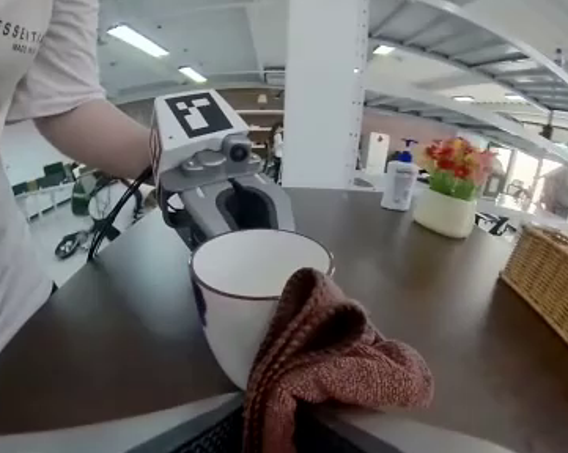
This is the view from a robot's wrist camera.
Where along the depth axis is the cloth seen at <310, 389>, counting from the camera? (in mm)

Roughly 75 mm from the viewpoint.

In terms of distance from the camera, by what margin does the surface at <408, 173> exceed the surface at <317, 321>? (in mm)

448 mm more distance.

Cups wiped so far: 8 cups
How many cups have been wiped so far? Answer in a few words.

8 cups

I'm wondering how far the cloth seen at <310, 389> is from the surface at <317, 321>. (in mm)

It's about 26 mm.

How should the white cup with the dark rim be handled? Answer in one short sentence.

Hold it steady with a gentle grip so it doesn't tip or crack.

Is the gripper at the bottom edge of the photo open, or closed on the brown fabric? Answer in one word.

Closed

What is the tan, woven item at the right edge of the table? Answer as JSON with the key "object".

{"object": "wicker basket"}

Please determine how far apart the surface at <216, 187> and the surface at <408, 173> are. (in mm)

Just about 485 mm.

